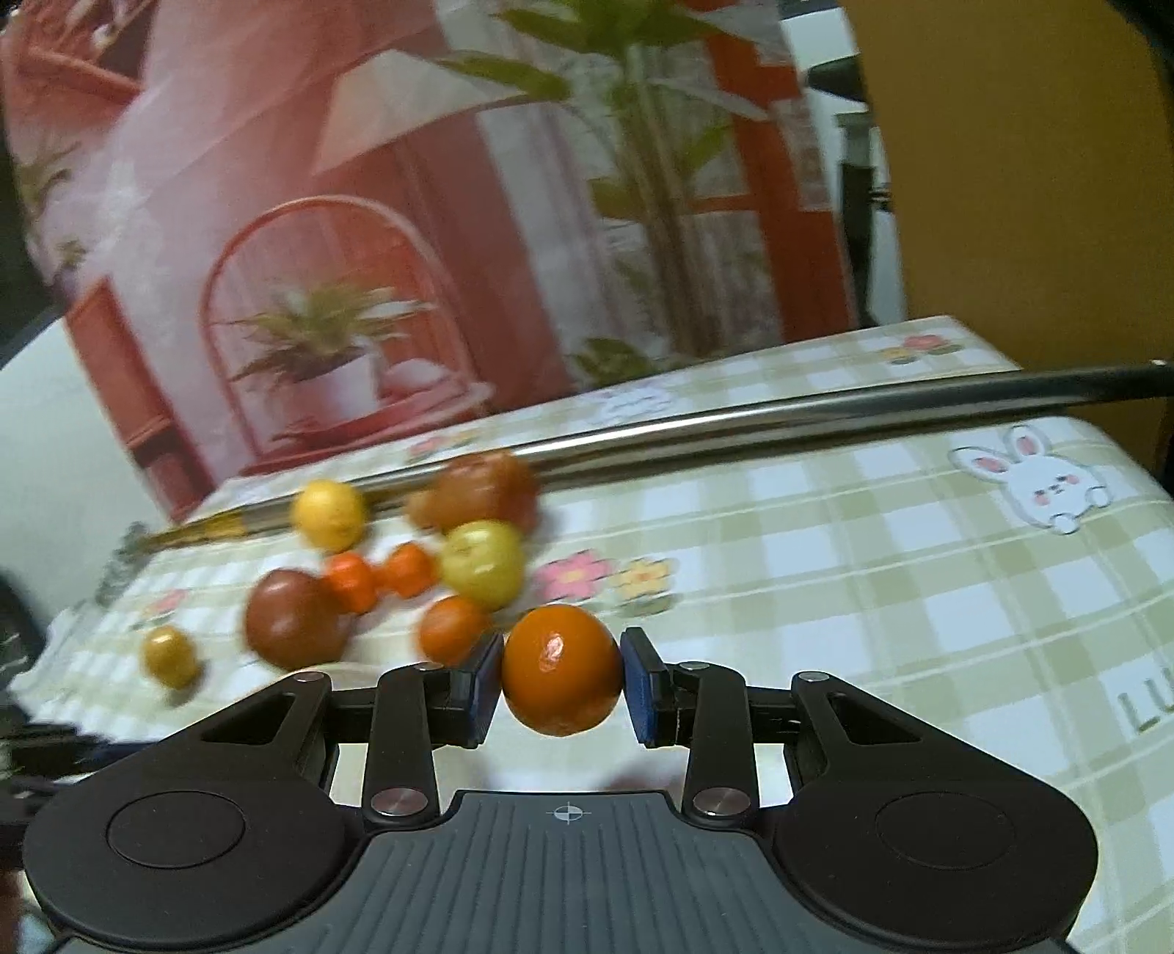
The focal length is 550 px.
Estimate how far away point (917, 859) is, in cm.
4.1
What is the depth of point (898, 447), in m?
0.281
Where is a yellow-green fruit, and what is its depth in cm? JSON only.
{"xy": [169, 654], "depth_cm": 29.2}
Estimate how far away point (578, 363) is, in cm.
69.6
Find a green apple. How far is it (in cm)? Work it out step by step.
Position in the image: (483, 558)
Opposite edges: (440, 566), (524, 566)
Size in pixels = 524 − 440 = 84 px
Physical size ≈ 4.3 cm
Depth = focal length × physical size / size in pixels = 550 × 4.3 / 84 = 28.2 cm
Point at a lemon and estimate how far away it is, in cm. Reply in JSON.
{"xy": [328, 511], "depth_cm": 36.8}
